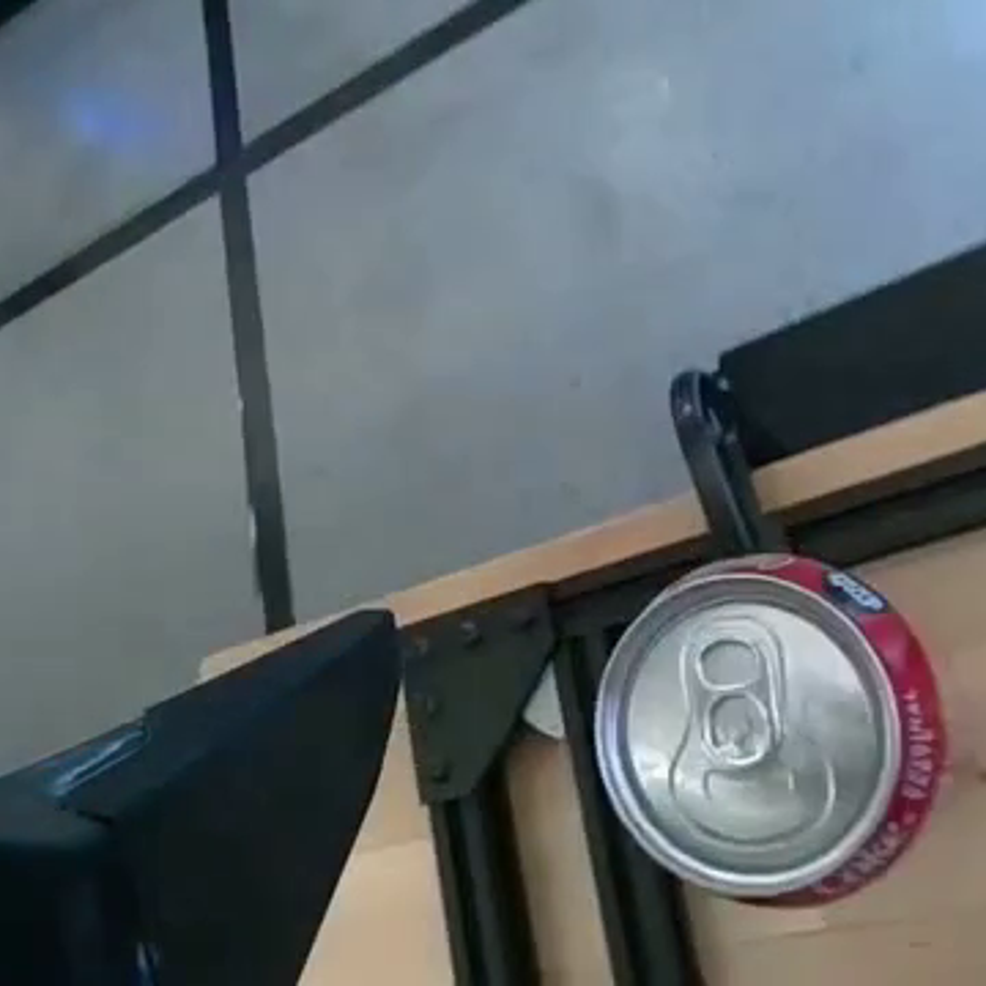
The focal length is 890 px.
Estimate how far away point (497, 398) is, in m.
1.345
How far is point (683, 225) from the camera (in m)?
1.268
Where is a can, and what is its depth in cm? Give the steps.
Pixel: (770, 710)
Edges: (595, 731), (943, 731)
Apparent size = 943 - 595 = 348 px
Physical size ≈ 6.0 cm
Distance = focal length × physical size / apparent size = 890 × 6.0 / 348 = 15.3 cm
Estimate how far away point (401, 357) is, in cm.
144.2
